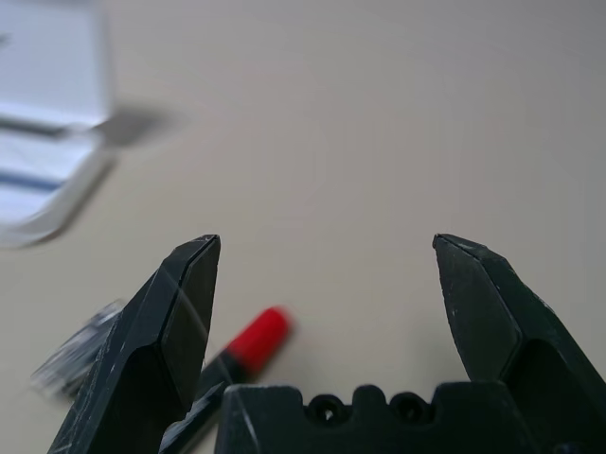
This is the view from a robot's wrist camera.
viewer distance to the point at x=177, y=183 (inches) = 10
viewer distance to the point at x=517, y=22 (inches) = 22
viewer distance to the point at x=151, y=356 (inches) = 3
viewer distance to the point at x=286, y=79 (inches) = 14
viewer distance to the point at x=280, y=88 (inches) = 14
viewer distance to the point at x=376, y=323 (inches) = 8
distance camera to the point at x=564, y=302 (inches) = 9
